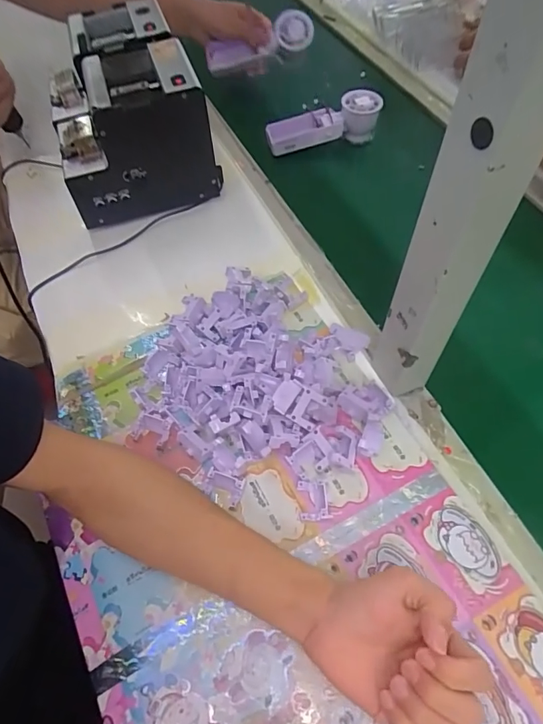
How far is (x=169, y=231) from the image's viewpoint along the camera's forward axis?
61.5 centimetres

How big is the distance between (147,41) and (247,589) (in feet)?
2.13

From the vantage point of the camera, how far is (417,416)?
45.9 cm

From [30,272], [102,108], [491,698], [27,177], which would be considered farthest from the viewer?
[27,177]

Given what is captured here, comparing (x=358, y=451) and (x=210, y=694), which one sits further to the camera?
(x=358, y=451)

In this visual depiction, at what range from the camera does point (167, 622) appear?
363mm

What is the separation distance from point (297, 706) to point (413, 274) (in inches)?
13.28

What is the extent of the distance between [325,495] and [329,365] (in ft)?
0.42

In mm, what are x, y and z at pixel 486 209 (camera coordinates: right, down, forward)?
(132, -93, 295)

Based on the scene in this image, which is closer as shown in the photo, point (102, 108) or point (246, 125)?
point (102, 108)

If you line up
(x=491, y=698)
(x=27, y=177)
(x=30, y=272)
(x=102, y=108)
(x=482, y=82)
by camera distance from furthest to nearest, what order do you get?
(x=27, y=177), (x=30, y=272), (x=102, y=108), (x=491, y=698), (x=482, y=82)

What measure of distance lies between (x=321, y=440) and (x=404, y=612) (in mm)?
161

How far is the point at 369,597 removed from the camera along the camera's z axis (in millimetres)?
309

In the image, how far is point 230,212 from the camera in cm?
63.4

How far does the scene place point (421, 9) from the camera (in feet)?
3.06

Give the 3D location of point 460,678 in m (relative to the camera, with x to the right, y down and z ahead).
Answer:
(0.116, 0.194, 0.279)

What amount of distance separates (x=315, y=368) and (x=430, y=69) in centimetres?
73.4

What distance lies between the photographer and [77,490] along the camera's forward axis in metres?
0.36

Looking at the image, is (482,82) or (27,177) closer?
(482,82)

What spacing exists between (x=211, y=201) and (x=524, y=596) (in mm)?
560

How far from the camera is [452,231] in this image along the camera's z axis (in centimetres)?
31.8

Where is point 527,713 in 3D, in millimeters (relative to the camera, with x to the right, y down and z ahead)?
(183, 252, 327)

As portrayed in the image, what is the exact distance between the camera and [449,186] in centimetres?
28.9
